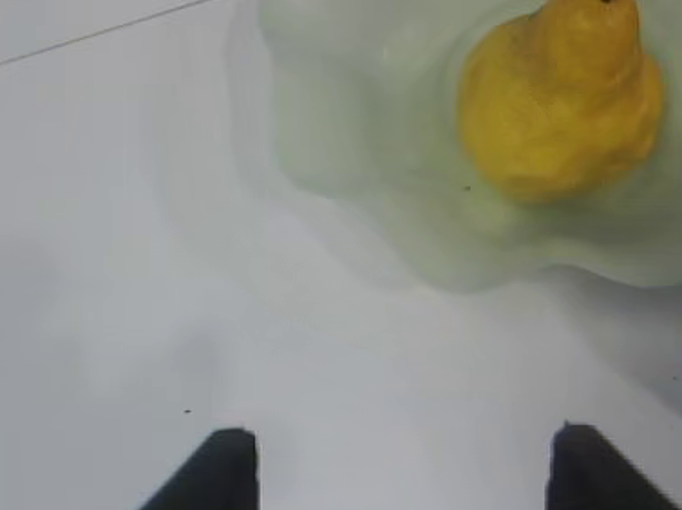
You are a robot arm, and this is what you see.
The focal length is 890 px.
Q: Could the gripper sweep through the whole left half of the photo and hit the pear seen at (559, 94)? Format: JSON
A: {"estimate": "no"}
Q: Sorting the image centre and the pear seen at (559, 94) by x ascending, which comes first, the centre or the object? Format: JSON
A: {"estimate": "the centre"}
